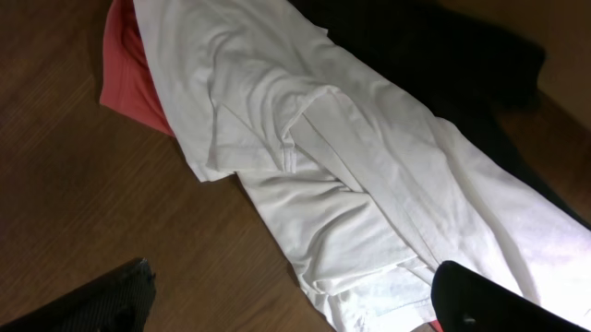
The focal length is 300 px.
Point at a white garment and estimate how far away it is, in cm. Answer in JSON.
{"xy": [384, 199], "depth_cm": 27.9}
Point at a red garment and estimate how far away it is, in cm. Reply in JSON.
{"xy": [127, 96], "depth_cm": 28.8}
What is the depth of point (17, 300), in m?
0.273
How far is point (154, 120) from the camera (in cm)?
29.3
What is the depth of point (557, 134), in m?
0.347
